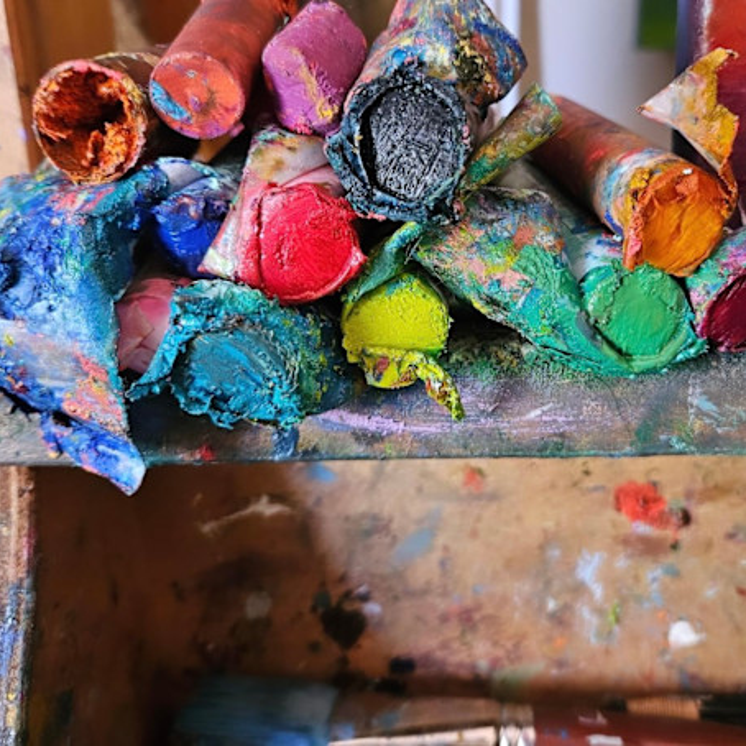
Operator: What's the distance to the surface at x=68, y=360 from the camera position?
[A] 0.203 meters [B] 0.357 meters
Robot: [A]
Operator: Depth reading at the yellow pigment stick on tray near x=401, y=337?
[A] 0.129 meters [B] 0.217 meters
Robot: [B]
Operator: How far from the yellow pigment stick on tray near x=401, y=337 is the surface at x=311, y=124?
[A] 0.014 meters [B] 0.046 meters [C] 0.026 meters [D] 0.008 meters
Robot: [B]
Operator: From the surface at x=68, y=360, how far is the surface at x=441, y=437?
[A] 0.039 meters [B] 0.019 meters [C] 0.079 meters
Robot: [C]
Operator: What's the depth to the surface at x=441, y=437?
[A] 0.235 meters [B] 1.028 meters [C] 0.492 meters
Robot: [A]
Operator: what depth is the surface at x=311, y=124 at
[A] 0.640 meters [B] 0.367 meters [C] 0.211 meters
Robot: [C]
Operator: Distance of the surface at x=444, y=148 from camera < 0.3 meters?
[A] Yes [B] No
Robot: [A]
